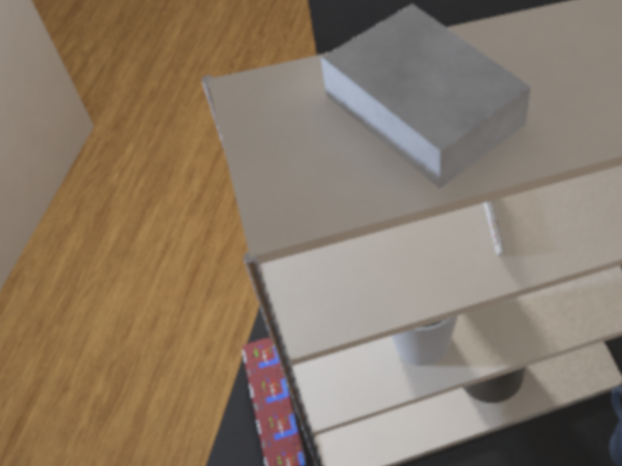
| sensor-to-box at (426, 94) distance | 63 centimetres |
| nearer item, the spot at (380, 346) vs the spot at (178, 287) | The spot at (380, 346) |
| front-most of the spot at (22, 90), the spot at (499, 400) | The spot at (499, 400) |
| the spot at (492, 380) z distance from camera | 100 centimetres |
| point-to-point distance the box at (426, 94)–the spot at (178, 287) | 177 centimetres |
